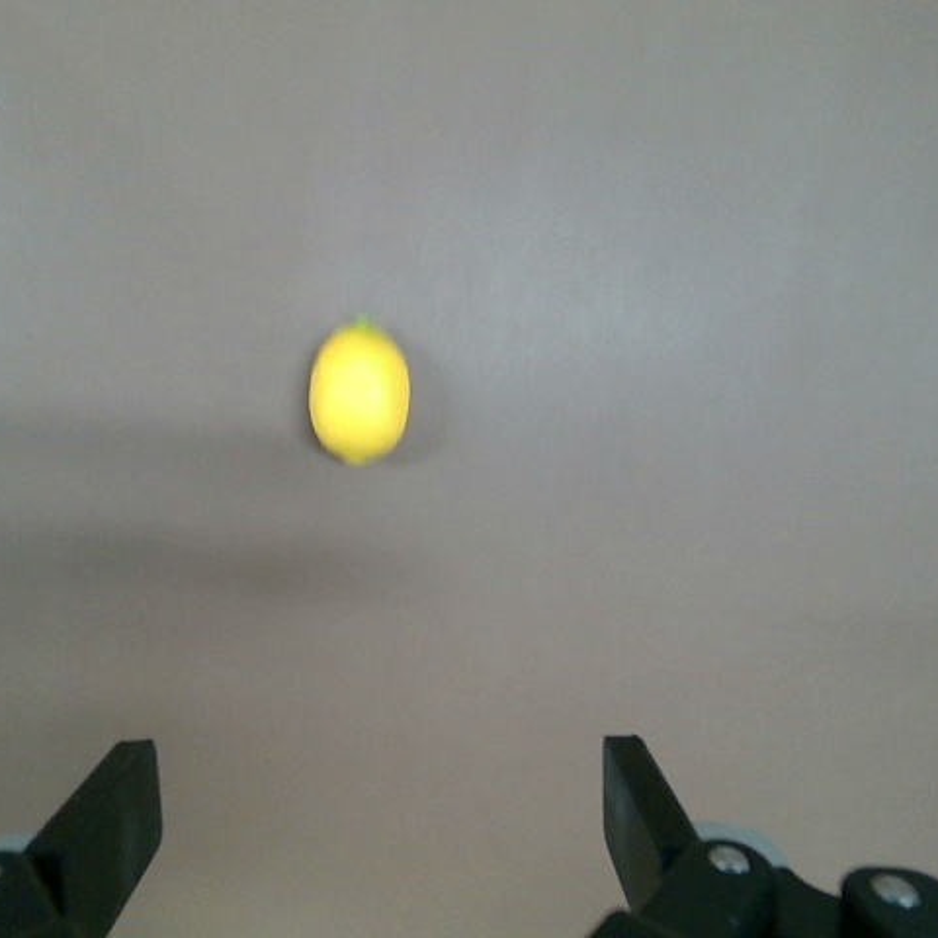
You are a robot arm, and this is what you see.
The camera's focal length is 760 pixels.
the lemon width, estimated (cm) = 6.2
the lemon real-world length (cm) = 9.0
